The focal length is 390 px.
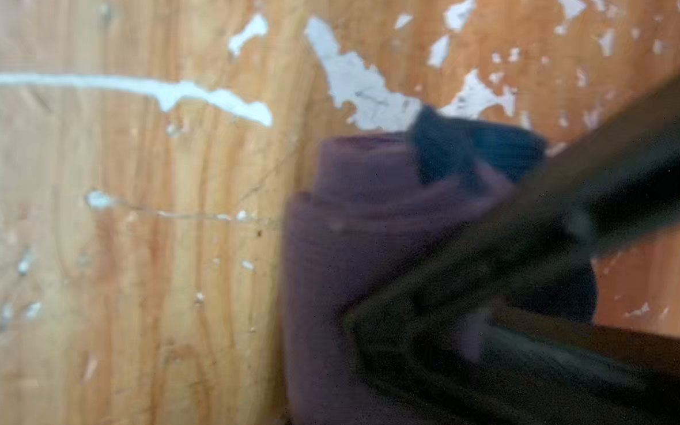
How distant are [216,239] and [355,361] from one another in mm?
44

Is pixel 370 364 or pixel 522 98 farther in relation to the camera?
pixel 522 98

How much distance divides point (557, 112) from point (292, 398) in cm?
12.1

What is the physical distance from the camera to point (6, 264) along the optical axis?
0.283ft

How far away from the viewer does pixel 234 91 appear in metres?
0.094

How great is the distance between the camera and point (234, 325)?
102 millimetres

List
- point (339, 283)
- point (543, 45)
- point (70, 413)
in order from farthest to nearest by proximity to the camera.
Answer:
point (543, 45), point (70, 413), point (339, 283)

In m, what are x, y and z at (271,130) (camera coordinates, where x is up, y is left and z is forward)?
(0.018, 0.015, 0.098)

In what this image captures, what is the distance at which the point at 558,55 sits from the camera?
0.407 feet

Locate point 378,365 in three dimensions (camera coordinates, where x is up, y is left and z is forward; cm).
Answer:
(-2.6, -0.7, 7.0)

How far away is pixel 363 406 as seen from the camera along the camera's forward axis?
0.244 feet

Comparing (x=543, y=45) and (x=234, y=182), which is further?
(x=543, y=45)

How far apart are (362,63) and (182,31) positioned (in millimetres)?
41

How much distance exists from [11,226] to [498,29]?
0.416ft

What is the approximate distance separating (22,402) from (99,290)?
0.024 meters

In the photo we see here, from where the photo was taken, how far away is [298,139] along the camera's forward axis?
0.328 ft

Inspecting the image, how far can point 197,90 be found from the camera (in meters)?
0.091

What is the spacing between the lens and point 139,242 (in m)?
0.093

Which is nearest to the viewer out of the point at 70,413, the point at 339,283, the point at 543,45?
the point at 339,283

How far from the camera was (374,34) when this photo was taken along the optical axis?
0.334ft

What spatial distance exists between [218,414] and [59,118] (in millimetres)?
71

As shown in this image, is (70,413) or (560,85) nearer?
(70,413)

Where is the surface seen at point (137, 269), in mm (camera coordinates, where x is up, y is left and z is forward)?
(-11, 42, 93)
